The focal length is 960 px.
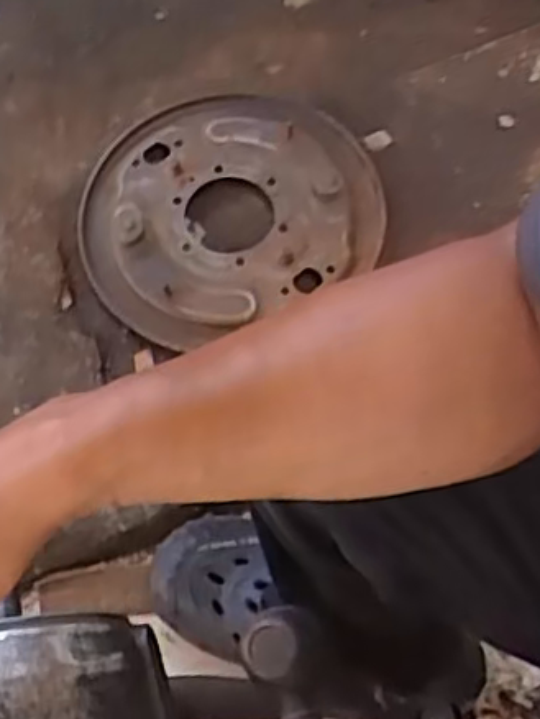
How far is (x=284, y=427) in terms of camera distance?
36.5 centimetres

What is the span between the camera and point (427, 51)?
962 mm

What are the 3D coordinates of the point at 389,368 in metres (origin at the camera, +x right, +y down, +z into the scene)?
(0.045, 0.003, 0.371)

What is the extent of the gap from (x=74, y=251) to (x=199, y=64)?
0.240m

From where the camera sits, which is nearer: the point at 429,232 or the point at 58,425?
the point at 58,425

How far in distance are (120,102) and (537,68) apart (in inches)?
16.15

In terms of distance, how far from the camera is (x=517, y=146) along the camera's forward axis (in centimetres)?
92.6

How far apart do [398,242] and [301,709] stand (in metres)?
0.515

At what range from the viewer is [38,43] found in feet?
3.345

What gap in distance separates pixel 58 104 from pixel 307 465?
737 mm

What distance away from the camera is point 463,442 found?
0.382m

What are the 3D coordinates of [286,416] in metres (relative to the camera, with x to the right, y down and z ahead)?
(0.006, 0.021, 0.365)

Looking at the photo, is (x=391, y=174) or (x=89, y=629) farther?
(x=391, y=174)

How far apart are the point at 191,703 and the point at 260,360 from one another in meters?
0.321

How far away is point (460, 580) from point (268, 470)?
143 millimetres

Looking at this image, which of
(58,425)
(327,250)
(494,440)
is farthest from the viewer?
(327,250)

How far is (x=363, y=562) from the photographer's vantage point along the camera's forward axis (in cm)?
46.2

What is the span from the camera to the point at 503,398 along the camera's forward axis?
38.0cm

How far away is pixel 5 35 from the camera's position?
3.380 ft

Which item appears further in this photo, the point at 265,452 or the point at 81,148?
the point at 81,148

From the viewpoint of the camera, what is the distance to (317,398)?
1.203ft

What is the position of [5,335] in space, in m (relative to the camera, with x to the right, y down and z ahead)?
(-0.259, -0.023, 0.917)

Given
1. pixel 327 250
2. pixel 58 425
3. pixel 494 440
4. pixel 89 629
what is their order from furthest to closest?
pixel 327 250
pixel 89 629
pixel 494 440
pixel 58 425
